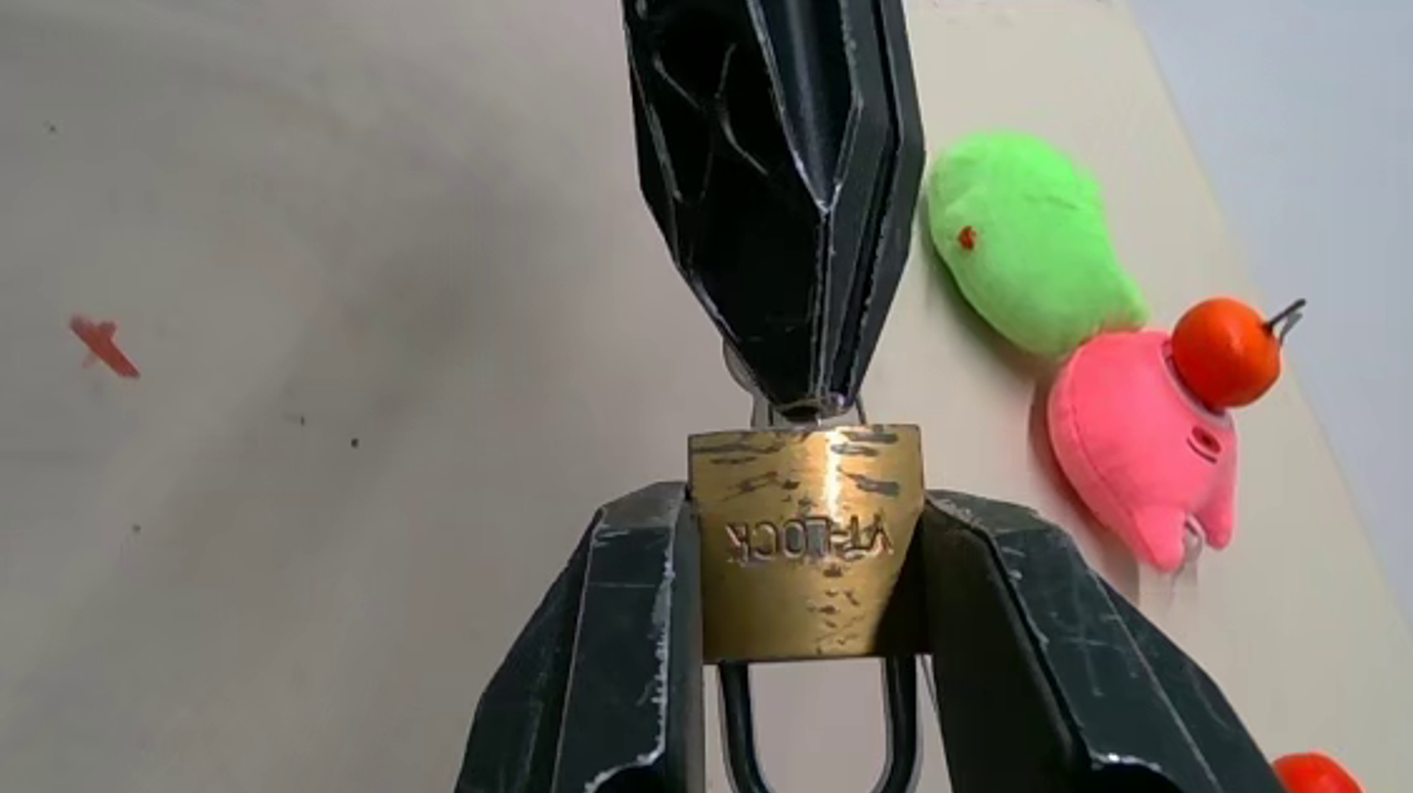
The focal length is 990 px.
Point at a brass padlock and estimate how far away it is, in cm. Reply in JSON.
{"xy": [804, 510], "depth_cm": 10.2}
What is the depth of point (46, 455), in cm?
18.0
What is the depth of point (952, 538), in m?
0.09
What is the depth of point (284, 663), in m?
0.19
